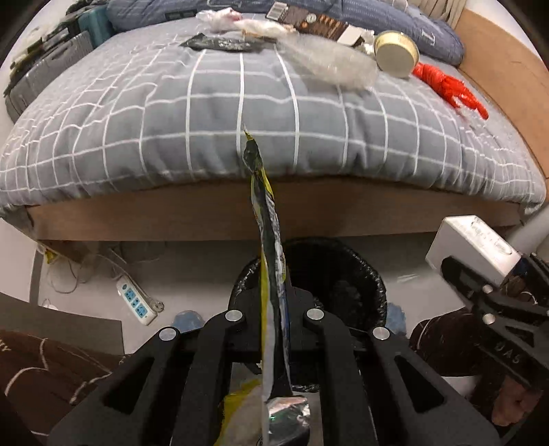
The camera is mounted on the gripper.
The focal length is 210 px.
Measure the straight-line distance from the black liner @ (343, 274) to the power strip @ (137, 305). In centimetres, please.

roughly 57.7cm

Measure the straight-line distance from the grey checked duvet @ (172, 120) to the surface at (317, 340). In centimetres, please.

roughly 19.2cm

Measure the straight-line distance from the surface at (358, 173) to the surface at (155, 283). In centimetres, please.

roughly 62.6cm

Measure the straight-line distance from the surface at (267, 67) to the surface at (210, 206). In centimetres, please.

roughly 18.7cm

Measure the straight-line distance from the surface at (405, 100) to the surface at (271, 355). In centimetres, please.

roughly 27.0cm

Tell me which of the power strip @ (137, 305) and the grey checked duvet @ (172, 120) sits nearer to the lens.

the grey checked duvet

